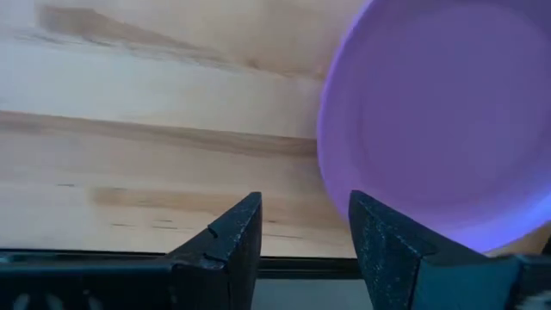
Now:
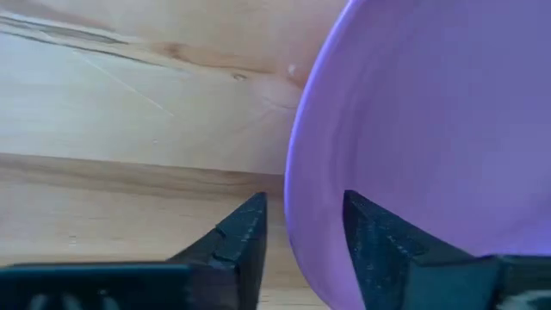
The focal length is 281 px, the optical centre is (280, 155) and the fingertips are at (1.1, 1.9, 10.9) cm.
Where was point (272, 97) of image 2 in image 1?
[308, 88]
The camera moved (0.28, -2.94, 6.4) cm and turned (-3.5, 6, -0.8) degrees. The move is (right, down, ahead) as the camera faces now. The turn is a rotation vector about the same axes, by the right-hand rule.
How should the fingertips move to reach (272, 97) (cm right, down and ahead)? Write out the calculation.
Same point in image 1: (308, 88)
Lens distortion: small
Without the rotation = (308, 88) rotated by (3.5, -6, 0.8) degrees = (280, 70)
Shift in y = 70 - 97 = -27 px
Pixels from centre = 70 - 155 = -85 px
Depth = (focal length * move down - pixels from centre * move ahead) / shift = (281 * (-2.94) - (-85) * 6.4) / (-27) = (-826.14 - (-544)) / (-27) = -282.14 / (-27) = 10.4 cm
Right of the camera = (x - centre x) * depth / focal length = (272 - 280) * 10.4 / 281 = -0.3 cm
Down from the camera = (y - centre y) * depth / focal length = (97 - 155) * 10.4 / 281 = -2.1 cm
From the fingertips = (right, down, depth) - fingertips = (-0.3, -2.1, 10.4) - (1.1, 1.9, 10.9) = (-1.4, -4.0, -0.5) cm
If I closed now, would that point be between the fingertips? no
